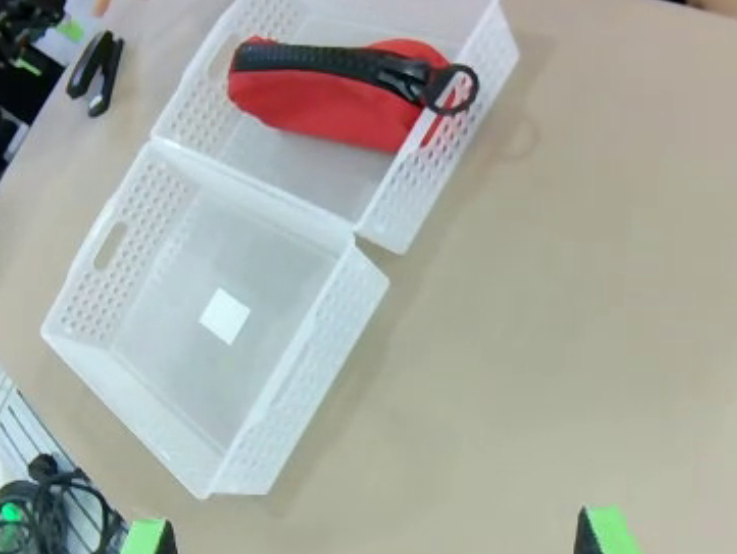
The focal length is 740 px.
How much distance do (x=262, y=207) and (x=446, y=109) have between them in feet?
0.626

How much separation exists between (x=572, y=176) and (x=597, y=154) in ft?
0.080

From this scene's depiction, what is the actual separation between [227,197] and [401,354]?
247 mm

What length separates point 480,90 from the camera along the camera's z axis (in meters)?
0.555

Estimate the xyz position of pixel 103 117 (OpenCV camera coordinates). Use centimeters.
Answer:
(-33.4, -20.4, 88.5)

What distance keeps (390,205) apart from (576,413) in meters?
0.192

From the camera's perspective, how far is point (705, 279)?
43.9cm

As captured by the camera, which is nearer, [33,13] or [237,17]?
[237,17]

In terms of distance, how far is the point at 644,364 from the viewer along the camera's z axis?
441 millimetres

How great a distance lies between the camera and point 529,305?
497mm

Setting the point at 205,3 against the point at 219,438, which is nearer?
the point at 219,438

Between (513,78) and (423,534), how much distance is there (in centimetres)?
35.4

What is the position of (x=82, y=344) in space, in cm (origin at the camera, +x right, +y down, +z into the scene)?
(-27.5, 6.2, 67.6)

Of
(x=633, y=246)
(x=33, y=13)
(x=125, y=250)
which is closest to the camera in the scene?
(x=633, y=246)

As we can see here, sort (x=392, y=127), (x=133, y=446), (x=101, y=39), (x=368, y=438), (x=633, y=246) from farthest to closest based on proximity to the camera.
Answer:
1. (x=101, y=39)
2. (x=133, y=446)
3. (x=392, y=127)
4. (x=368, y=438)
5. (x=633, y=246)

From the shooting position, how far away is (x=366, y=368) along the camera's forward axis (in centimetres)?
54.6

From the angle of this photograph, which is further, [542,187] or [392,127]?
[392,127]

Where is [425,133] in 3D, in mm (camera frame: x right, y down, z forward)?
(39, -99, 508)

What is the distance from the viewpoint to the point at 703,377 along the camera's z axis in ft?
1.372

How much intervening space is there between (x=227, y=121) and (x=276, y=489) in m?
0.367

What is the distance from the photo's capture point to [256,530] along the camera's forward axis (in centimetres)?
54.5

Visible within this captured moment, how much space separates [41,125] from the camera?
0.975 meters

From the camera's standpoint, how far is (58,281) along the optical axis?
0.809 metres
